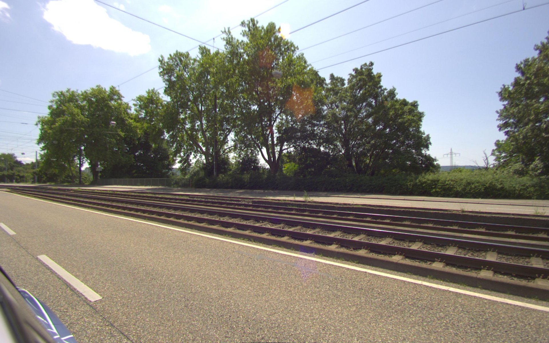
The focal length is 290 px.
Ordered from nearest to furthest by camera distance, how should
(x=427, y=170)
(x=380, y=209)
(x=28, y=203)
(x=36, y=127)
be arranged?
(x=380, y=209) → (x=28, y=203) → (x=427, y=170) → (x=36, y=127)

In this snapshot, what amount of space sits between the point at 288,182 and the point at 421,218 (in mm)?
18188

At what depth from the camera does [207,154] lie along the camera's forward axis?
37.6 metres

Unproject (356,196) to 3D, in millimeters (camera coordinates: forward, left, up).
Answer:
(22501, -6775, -1971)

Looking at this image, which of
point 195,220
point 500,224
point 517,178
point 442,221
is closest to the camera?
point 500,224

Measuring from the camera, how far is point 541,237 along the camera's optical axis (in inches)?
294

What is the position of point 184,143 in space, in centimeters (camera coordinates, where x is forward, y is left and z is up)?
(3962, 1185, 364)

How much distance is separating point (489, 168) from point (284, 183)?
15.9 meters

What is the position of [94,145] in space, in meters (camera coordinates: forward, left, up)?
(64.89, 39.98, 5.49)

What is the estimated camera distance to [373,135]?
25.9m

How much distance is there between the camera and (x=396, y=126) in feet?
80.5

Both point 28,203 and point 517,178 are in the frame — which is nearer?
point 517,178

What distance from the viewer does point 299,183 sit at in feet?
87.3

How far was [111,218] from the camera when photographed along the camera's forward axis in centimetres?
1149

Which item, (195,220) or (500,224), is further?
(195,220)

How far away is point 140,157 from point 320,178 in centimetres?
5471

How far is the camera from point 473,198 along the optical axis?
58.1 ft

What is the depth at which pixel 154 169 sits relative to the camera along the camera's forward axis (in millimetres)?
68173

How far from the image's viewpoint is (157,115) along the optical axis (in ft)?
113

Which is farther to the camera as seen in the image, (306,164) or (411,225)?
(306,164)

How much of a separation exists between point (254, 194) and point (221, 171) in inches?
470

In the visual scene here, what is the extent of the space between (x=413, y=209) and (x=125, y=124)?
63.1 meters

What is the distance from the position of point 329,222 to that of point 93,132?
194 ft
